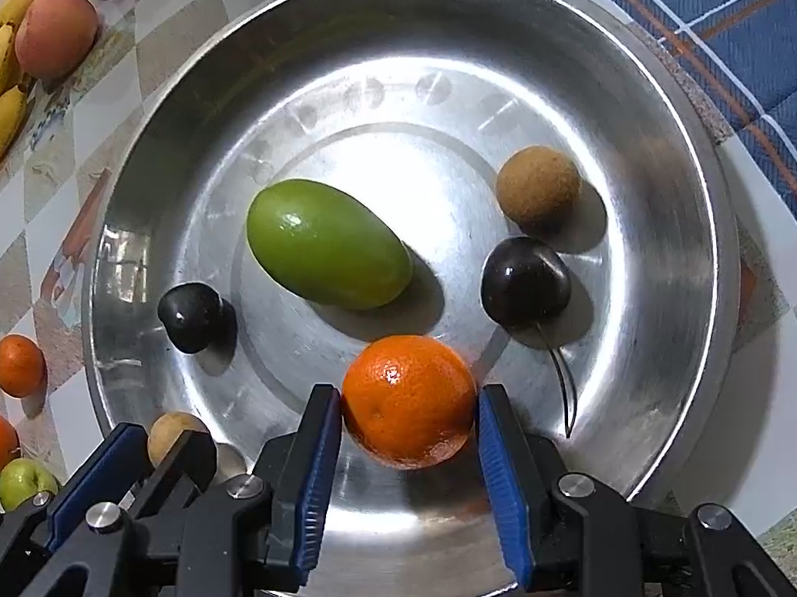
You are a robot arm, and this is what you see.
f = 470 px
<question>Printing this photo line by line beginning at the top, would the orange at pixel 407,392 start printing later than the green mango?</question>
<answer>yes</answer>
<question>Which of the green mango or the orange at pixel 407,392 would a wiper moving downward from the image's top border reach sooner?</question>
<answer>the green mango</answer>
